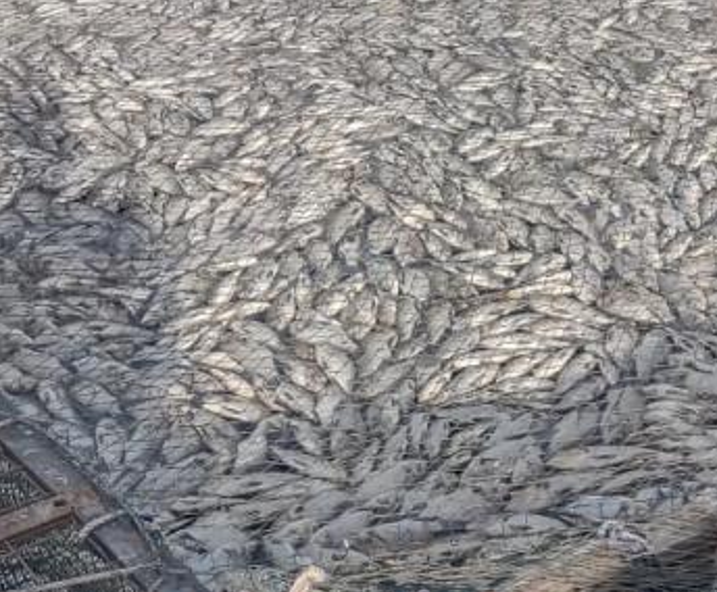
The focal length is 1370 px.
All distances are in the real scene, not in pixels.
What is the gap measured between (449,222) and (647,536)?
2644 mm

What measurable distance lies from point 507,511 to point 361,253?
195 cm

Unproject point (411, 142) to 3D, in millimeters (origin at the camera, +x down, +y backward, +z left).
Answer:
(-894, -7988, -309)

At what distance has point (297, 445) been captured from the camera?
610cm

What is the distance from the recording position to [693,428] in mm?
5886

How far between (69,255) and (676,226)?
3.22 metres

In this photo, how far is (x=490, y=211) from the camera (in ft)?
24.1

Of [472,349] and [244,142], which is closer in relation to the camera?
[472,349]

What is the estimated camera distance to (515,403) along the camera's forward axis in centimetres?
621

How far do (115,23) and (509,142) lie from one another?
11.1 feet

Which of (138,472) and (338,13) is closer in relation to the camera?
(138,472)

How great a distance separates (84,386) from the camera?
256 inches

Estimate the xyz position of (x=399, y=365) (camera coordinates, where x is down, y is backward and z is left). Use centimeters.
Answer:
(32, -645, -19)

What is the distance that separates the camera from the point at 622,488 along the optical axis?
5.61m

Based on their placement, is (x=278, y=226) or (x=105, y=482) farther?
(x=278, y=226)

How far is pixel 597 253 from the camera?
6.99 m

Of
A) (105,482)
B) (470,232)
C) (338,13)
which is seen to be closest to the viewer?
(105,482)

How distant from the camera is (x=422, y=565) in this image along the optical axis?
5191 mm

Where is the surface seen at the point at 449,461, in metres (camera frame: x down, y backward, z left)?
(0.71, -5.91, -0.39)

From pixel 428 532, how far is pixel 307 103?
376cm

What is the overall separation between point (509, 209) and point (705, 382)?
1664mm

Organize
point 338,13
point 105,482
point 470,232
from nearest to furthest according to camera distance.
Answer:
point 105,482
point 470,232
point 338,13

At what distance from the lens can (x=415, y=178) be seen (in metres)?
7.63
